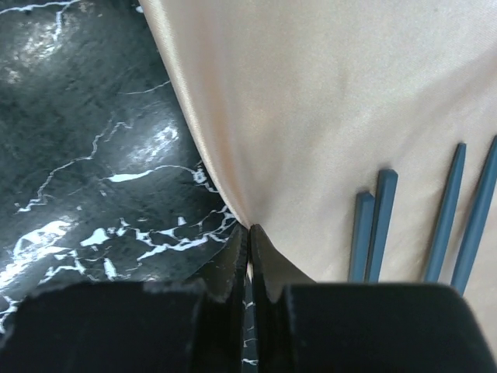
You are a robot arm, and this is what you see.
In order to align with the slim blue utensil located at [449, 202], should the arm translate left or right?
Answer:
right
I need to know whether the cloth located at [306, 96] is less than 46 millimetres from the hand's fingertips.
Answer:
no
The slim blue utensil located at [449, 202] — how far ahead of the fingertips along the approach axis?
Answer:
about 0.4 inches
